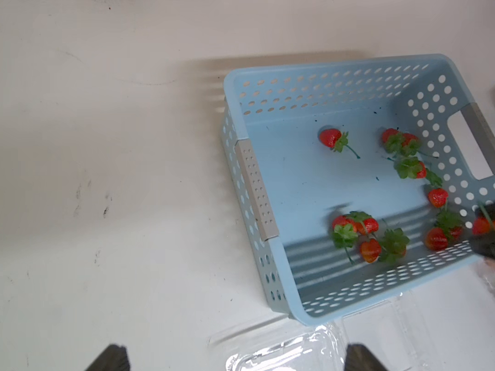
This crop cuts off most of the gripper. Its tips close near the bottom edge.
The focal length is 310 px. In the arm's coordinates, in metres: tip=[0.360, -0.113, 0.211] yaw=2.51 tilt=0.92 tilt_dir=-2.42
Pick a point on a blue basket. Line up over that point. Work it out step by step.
Blue basket: pixel (322, 70)
Where the gripper would land: (174, 341)
Offset right in the image ≈ 0.123 m
Offset up in the image ≈ 0.238 m
Image right, in the arm's axes = (cos(yaw), sin(yaw)) = (cos(2.51), sin(2.51)) = (-0.807, 0.590)
Image up, in the arm's axes = (-sin(yaw), cos(yaw)) = (-0.590, -0.807)
Move = offset right × image right + offset up × image up = 0.123 × (-0.807, 0.590) + 0.238 × (-0.590, -0.807) = (-0.240, -0.119) m
New position = tip + move = (0.360, -0.113) + (-0.240, -0.119) = (0.120, -0.232) m
Length of the move = √((-0.240)² + (-0.119)²) = 0.268 m
Already lined up (within 0.02 m)? 0.268 ≥ 0.02, so no
